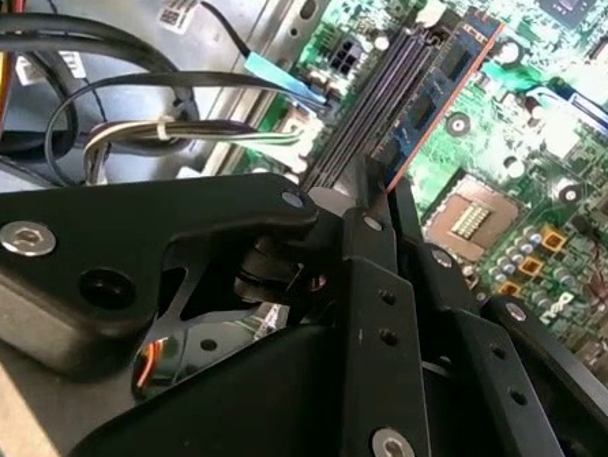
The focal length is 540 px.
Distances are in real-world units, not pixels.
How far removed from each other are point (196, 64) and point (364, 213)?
0.502 ft

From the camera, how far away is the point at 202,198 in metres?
0.10

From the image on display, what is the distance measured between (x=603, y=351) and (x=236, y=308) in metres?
0.29

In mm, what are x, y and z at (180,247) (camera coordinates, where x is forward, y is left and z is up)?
(87, 19, -3)

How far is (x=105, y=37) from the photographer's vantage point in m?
0.20

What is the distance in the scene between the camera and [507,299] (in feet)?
0.39

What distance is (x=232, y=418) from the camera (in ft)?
0.22

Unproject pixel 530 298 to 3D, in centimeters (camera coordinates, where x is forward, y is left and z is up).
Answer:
(30.3, -13.1, -4.0)

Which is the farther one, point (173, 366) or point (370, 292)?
point (173, 366)

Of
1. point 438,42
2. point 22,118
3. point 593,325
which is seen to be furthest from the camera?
point 593,325

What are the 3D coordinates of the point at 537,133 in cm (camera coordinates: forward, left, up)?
(25.0, -11.3, 4.6)

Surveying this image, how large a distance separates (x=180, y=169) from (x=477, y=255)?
16.0 centimetres

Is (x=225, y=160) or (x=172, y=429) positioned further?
(x=225, y=160)

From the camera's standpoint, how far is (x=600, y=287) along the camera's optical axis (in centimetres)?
29.8

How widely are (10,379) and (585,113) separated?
0.24 meters

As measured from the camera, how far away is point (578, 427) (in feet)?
0.30

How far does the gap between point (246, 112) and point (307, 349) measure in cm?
18.9

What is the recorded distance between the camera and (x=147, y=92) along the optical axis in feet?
0.84

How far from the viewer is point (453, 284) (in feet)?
0.37

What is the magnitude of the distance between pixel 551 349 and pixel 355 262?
0.143ft

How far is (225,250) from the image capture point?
102 millimetres

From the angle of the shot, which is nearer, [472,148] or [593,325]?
[472,148]

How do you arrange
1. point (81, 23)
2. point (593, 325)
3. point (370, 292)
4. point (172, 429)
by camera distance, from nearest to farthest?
point (172, 429)
point (370, 292)
point (81, 23)
point (593, 325)
